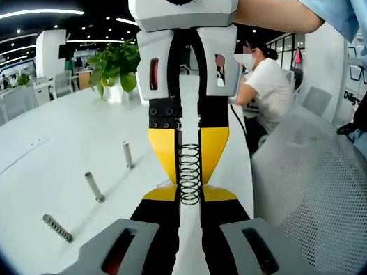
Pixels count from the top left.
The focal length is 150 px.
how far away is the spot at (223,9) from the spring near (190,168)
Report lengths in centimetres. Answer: About 12.1cm
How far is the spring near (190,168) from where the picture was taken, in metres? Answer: About 0.116m
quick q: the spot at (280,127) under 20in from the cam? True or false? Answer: True
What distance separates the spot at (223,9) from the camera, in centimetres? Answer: About 6.7cm
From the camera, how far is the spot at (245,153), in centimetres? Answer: About 33.5cm
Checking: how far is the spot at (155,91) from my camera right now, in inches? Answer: About 4.1in
